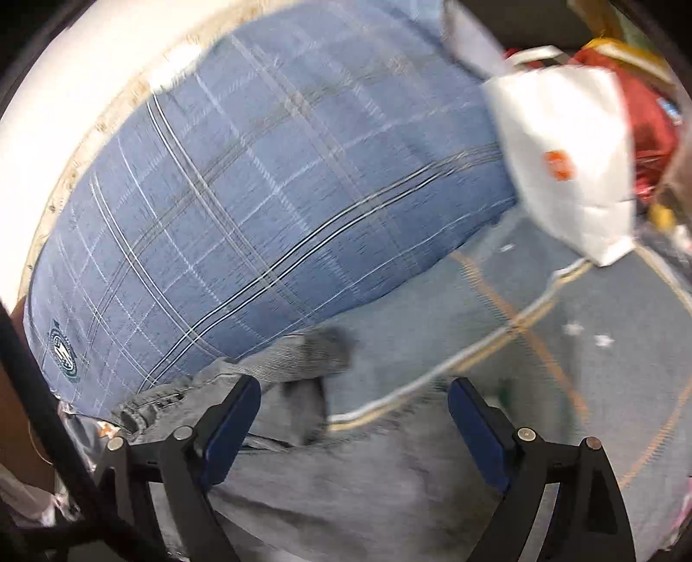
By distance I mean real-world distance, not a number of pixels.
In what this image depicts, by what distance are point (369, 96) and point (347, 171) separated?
11.6 cm

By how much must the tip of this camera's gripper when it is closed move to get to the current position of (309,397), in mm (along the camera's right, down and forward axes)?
(-48, 75, 162)

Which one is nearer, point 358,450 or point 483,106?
point 358,450

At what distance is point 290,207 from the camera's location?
0.33m

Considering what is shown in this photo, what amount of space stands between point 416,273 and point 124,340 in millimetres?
544

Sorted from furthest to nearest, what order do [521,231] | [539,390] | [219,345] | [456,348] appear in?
[219,345]
[521,231]
[456,348]
[539,390]

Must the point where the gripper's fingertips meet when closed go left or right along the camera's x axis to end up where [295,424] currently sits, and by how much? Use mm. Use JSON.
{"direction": "left", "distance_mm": 58}

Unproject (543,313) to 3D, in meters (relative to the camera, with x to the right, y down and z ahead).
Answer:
(0.204, 0.013, 0.228)

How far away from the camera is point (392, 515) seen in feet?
0.55

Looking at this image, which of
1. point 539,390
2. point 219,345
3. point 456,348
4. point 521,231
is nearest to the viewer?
point 539,390

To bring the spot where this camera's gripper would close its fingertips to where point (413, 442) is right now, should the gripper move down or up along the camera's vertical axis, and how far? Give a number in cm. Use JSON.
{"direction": "down", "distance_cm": 8.9}

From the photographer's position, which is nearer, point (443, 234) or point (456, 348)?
point (456, 348)

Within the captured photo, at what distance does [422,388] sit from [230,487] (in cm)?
25.5

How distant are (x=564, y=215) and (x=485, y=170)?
14.4 centimetres

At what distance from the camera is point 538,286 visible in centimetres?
24.9

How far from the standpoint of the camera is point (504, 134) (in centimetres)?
24.9

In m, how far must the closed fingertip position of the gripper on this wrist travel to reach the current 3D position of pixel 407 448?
0.13

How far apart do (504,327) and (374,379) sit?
0.510ft

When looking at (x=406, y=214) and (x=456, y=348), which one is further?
(x=406, y=214)

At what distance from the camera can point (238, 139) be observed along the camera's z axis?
0.28 metres

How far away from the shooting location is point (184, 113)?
25.3 cm

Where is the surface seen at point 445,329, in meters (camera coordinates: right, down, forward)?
(0.108, 0.032, 0.287)

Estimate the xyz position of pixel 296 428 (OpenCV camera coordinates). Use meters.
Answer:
(-0.056, 0.130, 0.246)

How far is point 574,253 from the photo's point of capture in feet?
0.80

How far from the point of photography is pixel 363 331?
350 millimetres

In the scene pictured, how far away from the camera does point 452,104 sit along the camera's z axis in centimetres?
28.4

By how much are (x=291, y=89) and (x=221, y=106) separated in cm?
10.0
